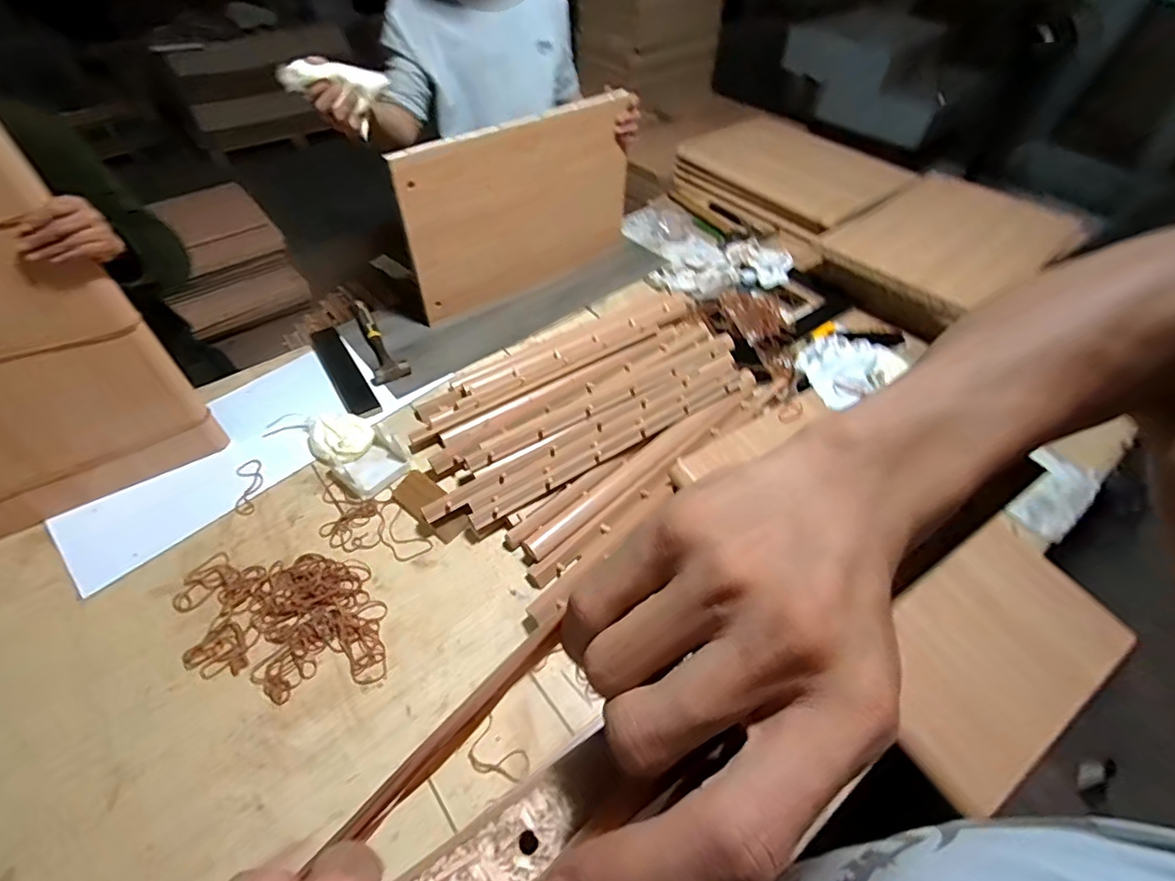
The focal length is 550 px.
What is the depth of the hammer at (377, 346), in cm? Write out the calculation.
Edge pixels: (360, 300), (386, 384)
Real span across the view ≈ 18.9 cm
Span in the image = √((386 - 360)² + (384 - 300)²) = 88 px
Depth = focal length · real span / span in the image = 550 · 18.9 / 88 = 118.1 cm
